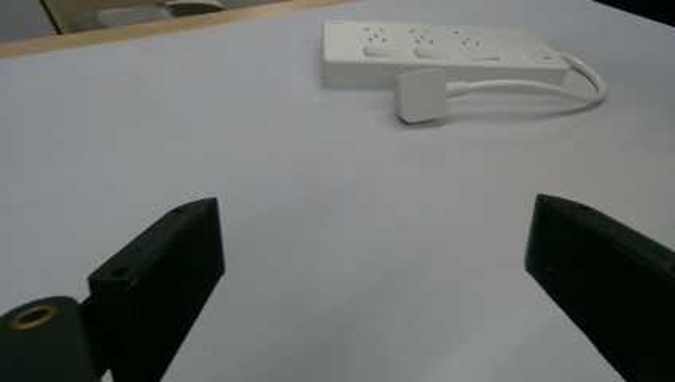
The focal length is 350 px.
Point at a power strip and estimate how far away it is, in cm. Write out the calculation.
Position in the image: (373, 51)
Endpoints: (324, 53), (564, 61)
Apparent span = √((564 − 324)² + (61 − 53)²) = 240 px
Real span ≈ 21.0 cm
Distance = focal length × real span ÷ apparent span = 350 × 21.0 ÷ 240 = 30.6 cm
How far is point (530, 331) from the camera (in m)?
0.159
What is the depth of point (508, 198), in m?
0.217
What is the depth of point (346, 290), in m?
0.169
